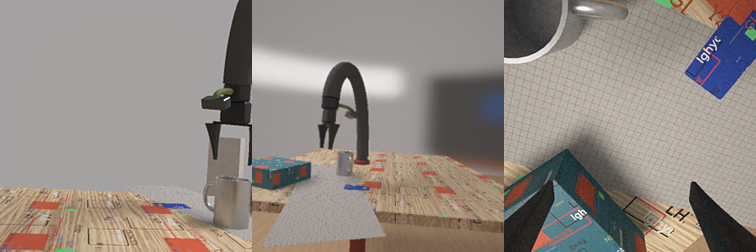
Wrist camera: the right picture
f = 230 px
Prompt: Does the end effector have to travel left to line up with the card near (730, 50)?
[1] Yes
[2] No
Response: 2

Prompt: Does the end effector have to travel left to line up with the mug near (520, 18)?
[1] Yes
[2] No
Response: 1

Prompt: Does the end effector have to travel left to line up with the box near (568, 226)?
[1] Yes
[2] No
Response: 1

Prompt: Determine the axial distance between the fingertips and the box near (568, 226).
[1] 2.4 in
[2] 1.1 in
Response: 1

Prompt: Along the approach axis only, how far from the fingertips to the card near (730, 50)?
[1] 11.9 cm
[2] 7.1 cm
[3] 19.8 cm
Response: 1

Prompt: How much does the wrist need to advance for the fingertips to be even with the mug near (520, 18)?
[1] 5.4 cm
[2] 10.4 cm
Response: 2

